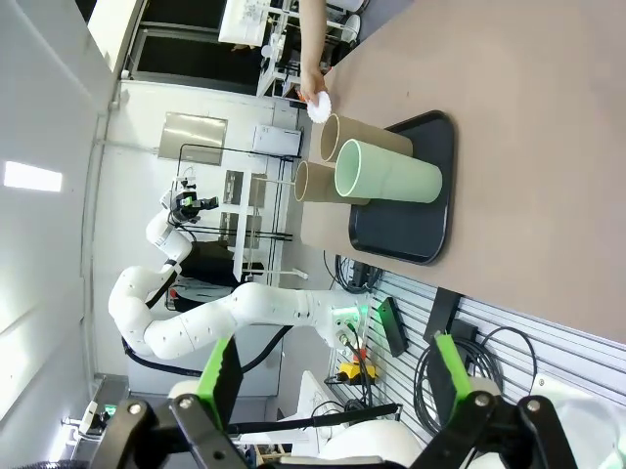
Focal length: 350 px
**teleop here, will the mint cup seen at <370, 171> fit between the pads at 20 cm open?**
yes

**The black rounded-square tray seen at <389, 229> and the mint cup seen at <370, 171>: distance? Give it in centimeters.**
~22.9 cm

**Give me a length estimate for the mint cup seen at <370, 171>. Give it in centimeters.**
~17.1 cm

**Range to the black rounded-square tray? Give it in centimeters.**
~68.4 cm

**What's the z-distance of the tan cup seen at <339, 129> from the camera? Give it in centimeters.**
~55.4 cm

